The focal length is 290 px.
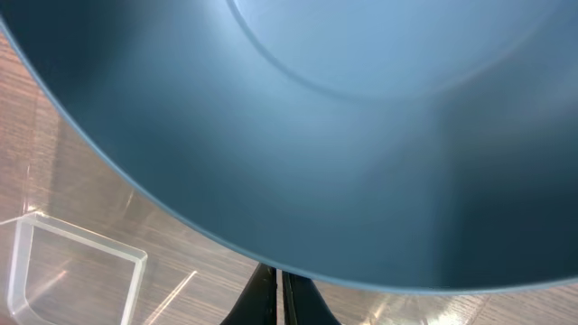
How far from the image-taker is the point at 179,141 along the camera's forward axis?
95 millimetres

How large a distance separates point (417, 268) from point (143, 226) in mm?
136

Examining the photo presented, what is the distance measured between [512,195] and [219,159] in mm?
95

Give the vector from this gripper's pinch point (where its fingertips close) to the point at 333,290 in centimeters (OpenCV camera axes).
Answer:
(2.6, 3.4, 6.2)

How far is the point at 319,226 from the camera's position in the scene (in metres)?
0.092

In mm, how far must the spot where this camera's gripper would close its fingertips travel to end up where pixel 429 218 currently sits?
49

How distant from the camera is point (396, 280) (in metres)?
0.078

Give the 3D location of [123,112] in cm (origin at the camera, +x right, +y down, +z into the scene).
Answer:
(-4.9, -1.5, 8.8)

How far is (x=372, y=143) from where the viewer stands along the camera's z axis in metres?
0.116

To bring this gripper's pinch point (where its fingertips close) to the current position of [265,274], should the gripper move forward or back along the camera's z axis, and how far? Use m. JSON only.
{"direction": "back", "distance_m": 0.019}

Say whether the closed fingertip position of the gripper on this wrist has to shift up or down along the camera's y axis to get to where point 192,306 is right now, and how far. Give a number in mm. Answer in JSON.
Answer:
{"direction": "down", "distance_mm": 48}

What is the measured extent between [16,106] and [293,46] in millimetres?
142

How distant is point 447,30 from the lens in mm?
118

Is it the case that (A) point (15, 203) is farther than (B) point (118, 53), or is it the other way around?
(A) point (15, 203)

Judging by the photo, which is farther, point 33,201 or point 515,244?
point 33,201

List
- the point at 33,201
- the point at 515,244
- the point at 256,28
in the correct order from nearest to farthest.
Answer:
1. the point at 515,244
2. the point at 256,28
3. the point at 33,201

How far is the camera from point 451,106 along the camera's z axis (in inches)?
4.65

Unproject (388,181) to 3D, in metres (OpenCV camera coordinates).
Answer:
(0.037, 0.007, 0.106)

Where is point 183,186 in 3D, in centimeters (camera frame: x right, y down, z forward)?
(-3.0, 0.7, 8.7)

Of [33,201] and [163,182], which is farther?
[33,201]

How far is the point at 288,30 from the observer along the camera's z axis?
12.3 cm

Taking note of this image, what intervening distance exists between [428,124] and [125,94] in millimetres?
111

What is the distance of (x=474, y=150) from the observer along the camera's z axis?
0.106m

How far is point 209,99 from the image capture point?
110mm

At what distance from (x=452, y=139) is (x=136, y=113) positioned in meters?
0.113

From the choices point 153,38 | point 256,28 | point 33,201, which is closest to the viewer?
point 153,38

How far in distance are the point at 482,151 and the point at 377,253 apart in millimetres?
57
